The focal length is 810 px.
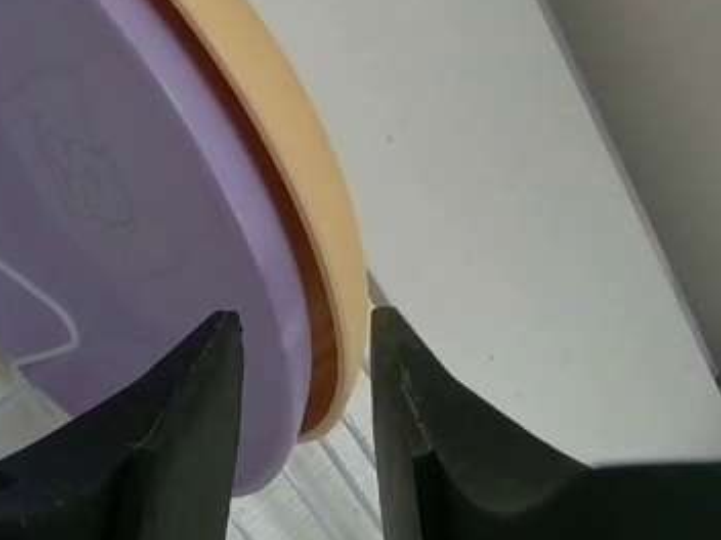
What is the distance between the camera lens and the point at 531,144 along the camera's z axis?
18.53 inches

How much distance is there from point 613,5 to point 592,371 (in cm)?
22.4

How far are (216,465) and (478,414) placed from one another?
41mm

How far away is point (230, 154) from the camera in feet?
0.506

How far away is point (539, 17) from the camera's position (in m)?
0.479

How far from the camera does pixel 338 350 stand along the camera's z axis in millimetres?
184

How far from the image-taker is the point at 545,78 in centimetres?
48.0

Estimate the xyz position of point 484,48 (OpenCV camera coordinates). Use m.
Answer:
(0.070, -0.126, 0.455)

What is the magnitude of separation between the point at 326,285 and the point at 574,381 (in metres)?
0.344

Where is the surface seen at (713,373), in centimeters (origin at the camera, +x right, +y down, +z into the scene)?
(24.1, 7.0, 56.4)

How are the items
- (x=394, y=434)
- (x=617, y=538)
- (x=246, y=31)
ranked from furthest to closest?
(x=246, y=31) → (x=394, y=434) → (x=617, y=538)

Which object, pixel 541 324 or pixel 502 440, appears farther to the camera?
pixel 541 324

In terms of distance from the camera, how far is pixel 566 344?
47.9 cm

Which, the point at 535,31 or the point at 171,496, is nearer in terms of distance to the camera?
the point at 171,496

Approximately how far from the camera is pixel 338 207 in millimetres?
169

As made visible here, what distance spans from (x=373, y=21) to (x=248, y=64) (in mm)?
281

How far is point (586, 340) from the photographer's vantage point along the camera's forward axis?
1.602 ft

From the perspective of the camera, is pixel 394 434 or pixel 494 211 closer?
pixel 394 434

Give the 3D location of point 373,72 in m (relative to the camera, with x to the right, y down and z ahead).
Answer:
(0.007, -0.102, 0.414)

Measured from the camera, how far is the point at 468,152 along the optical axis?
446 mm

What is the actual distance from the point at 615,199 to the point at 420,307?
0.164 metres

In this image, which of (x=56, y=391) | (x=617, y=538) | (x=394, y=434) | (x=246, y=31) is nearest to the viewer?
(x=617, y=538)

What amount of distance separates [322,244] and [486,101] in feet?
1.037
